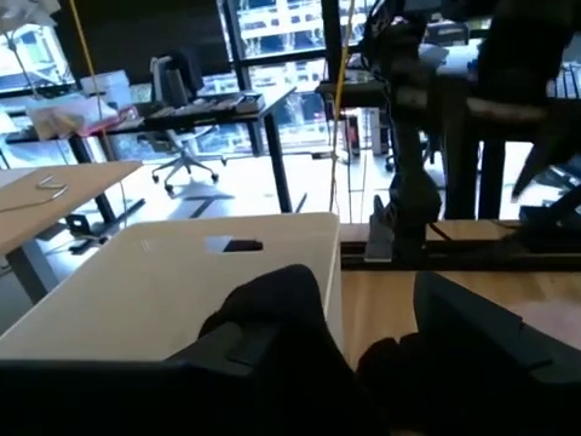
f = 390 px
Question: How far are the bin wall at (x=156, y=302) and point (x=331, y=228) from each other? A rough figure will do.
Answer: Just about 281 mm.

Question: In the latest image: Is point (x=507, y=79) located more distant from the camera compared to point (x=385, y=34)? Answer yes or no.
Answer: No.

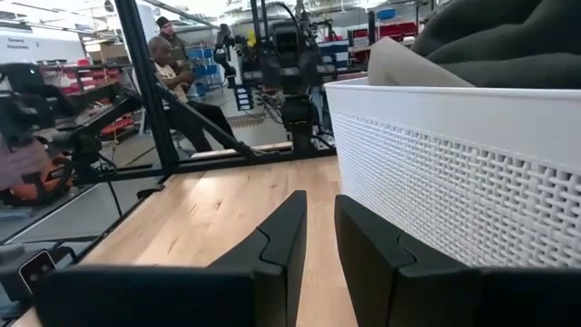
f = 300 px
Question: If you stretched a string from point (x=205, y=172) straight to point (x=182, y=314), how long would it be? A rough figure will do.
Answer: About 767 mm apart.

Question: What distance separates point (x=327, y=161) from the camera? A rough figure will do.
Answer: About 719 mm.

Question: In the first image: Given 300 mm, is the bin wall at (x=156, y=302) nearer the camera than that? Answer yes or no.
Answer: No.

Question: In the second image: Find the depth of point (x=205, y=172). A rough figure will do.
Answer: Looks like 775 mm.

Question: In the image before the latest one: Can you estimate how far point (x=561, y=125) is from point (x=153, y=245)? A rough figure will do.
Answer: Close to 497 mm.

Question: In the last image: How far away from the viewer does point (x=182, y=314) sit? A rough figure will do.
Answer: The depth is 36 mm.

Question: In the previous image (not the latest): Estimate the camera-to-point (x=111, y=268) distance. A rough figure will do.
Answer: Roughly 510 mm from the viewpoint.

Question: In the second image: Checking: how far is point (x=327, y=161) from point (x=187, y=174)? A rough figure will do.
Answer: It's about 365 mm.

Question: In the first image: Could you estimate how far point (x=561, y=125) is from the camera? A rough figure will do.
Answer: Around 269 mm.

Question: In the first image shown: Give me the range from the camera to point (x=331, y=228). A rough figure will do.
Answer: Looks like 493 mm.

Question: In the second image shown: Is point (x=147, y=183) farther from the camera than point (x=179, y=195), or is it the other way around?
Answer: The farther one is point (x=147, y=183).

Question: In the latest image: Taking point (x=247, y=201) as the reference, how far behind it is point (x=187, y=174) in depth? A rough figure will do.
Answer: About 196 mm further away.

